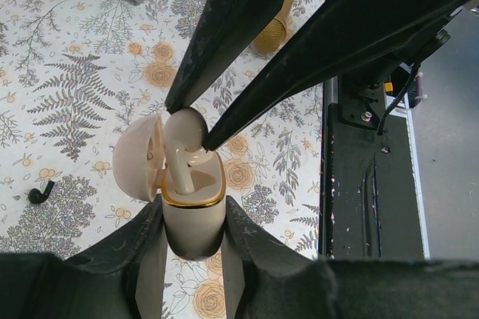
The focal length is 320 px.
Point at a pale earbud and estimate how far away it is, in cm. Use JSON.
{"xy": [184, 131], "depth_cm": 10.2}
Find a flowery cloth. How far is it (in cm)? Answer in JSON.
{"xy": [28, 68], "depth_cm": 40.4}
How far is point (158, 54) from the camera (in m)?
0.448
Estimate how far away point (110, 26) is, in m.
0.454
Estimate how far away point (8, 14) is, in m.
0.433
